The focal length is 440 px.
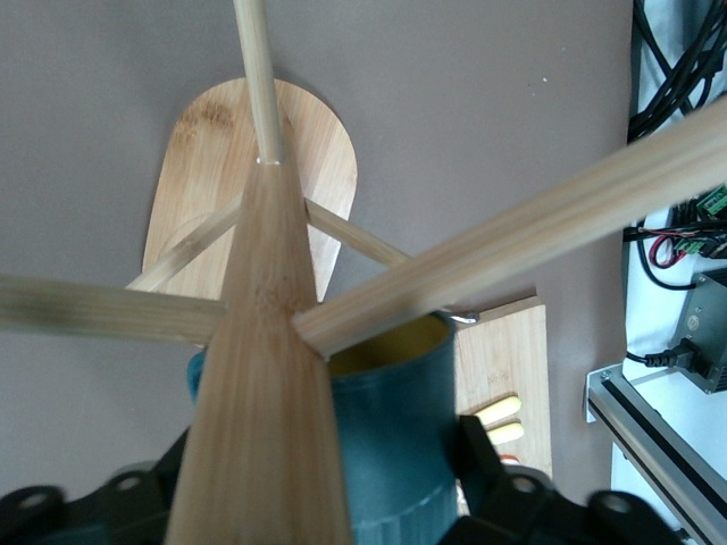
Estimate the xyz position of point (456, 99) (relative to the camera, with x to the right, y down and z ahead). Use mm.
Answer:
(63, -127, 313)

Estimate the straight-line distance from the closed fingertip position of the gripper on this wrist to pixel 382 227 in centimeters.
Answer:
21.4

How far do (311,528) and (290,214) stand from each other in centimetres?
10.0

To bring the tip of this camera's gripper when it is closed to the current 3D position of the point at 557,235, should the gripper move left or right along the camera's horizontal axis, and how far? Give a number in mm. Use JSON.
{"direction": "right", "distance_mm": 36}

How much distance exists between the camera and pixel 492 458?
0.401 feet

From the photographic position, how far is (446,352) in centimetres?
12.5

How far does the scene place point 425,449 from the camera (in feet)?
0.400

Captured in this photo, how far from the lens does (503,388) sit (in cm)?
43.7

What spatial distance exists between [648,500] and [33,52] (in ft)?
2.790

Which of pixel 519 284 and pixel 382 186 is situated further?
pixel 519 284

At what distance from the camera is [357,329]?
0.078 metres

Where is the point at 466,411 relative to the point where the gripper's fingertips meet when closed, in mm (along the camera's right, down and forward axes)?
(110, 73, 279)

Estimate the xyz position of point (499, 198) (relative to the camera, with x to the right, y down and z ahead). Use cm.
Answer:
(10.7, -6.4, 35.5)

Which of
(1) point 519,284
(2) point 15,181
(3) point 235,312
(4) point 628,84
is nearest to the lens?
(3) point 235,312

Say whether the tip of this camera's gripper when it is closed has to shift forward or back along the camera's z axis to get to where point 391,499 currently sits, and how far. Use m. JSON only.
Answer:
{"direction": "back", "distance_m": 0.046}

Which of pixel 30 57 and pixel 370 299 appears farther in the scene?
pixel 30 57

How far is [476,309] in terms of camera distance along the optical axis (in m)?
0.403

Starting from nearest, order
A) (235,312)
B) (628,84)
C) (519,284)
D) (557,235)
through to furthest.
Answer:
(557,235), (235,312), (628,84), (519,284)

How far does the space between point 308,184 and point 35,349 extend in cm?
25.8

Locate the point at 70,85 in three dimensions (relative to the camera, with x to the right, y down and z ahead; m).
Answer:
(-0.183, -0.119, 0.270)

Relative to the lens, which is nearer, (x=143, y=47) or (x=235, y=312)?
(x=235, y=312)

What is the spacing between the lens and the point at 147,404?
39.4 cm

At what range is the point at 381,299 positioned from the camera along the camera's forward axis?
0.245 feet

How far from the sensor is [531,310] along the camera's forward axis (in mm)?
397

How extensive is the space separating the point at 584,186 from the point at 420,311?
31 mm

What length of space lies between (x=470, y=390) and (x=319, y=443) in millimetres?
391

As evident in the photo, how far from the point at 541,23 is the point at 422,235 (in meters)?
0.170
